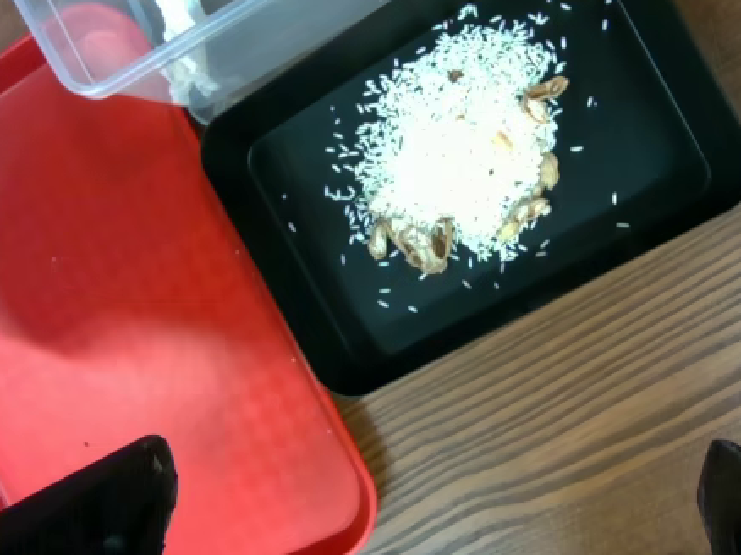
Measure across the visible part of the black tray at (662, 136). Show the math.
Real size ≈ 27.3 cm
Edges: (258, 264), (685, 34)
Size in pixels = sqrt((685 - 258)^2 + (264 - 34)^2) = 485 px
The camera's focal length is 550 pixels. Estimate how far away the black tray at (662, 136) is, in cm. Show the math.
Depth = focal length * real size / size in pixels = 550 * 27.3 / 485 = 31.0 cm
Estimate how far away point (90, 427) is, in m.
0.399
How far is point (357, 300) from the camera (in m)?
0.357
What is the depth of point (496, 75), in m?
0.328
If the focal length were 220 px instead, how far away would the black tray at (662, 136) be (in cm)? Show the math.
Depth = focal length * real size / size in pixels = 220 * 27.3 / 485 = 12.4 cm
